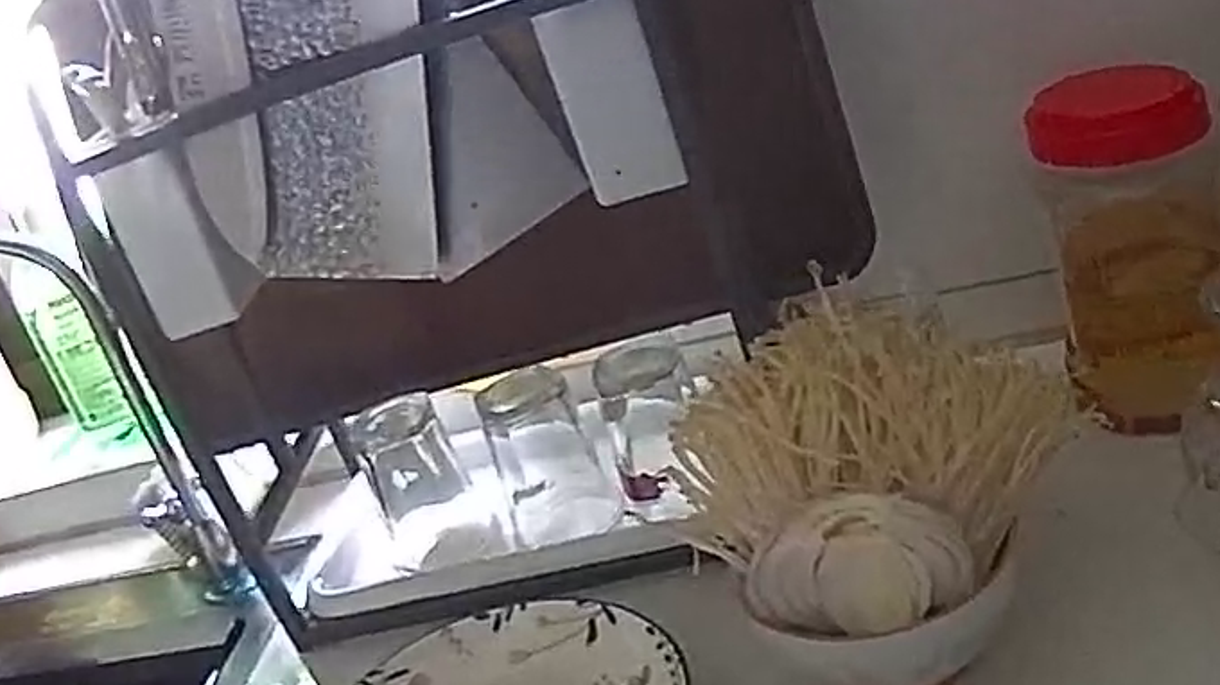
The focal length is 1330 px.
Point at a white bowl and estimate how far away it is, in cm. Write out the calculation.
Location: (899, 667)
Opposite edges: (768, 648), (1002, 620)
Size in pixels = √((1002 − 768)² + (648 − 620)²) = 236 px
Physical size ≈ 9.1 cm
Distance from the camera = focal length × physical size ÷ size in pixels = 1330 × 9.1 ÷ 236 = 51.3 cm
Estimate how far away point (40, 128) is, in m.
0.532
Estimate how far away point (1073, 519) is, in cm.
62.4
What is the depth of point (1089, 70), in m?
0.670
